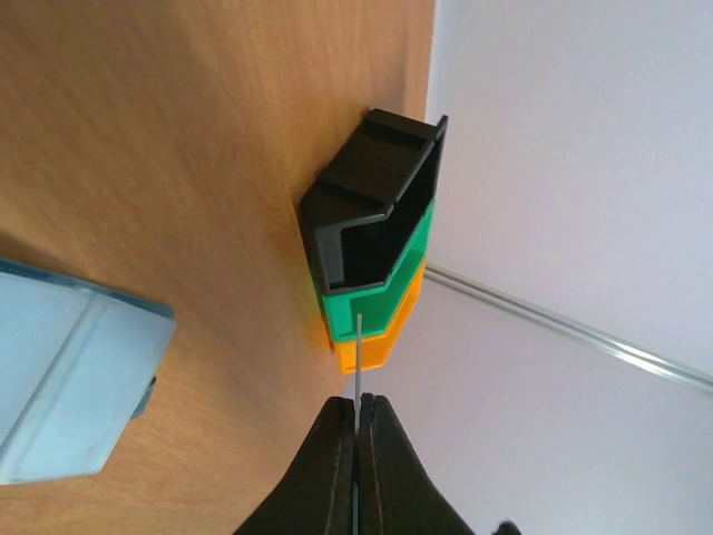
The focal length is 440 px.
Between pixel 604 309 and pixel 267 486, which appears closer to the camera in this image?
pixel 267 486

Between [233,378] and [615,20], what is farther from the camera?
[615,20]

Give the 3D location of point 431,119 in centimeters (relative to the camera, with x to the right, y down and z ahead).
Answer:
(12.2, -22.5, 67.8)

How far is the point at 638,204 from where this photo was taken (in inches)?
24.22

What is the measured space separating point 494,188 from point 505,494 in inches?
21.33

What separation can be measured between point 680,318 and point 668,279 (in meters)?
0.11

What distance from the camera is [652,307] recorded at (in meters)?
0.76

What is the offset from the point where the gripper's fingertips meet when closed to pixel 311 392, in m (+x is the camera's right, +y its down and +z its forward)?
(-0.063, 0.160, 0.560)

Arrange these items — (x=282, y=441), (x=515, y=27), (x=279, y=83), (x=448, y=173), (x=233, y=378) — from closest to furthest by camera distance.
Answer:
1. (x=279, y=83)
2. (x=233, y=378)
3. (x=515, y=27)
4. (x=282, y=441)
5. (x=448, y=173)

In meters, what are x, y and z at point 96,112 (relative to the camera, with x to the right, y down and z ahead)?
(-0.111, -0.066, 0.186)

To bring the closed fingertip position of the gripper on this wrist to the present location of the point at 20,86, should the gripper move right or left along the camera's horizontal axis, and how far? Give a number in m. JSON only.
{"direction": "left", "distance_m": 0.121}

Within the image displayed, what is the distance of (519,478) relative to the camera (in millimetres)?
788

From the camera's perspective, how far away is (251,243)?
0.34 meters

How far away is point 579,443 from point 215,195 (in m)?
0.83

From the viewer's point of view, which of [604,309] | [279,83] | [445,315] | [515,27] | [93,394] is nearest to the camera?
[93,394]

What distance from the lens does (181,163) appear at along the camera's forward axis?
0.24 metres

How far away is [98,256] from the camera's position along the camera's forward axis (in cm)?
21.6

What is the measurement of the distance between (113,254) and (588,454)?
34.74 inches

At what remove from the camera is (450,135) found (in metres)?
0.69

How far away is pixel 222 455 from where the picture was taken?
447 mm

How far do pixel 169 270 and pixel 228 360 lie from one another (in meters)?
0.14

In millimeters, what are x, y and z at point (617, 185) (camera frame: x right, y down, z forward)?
(372, -111, 608)

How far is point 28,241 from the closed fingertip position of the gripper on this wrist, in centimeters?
16.7

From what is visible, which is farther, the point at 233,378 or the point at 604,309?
the point at 604,309

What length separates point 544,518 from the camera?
75.1 cm

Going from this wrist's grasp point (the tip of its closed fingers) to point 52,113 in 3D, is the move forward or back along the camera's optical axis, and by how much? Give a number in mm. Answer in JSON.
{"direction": "forward", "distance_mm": 75}

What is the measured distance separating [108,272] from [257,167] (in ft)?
0.42
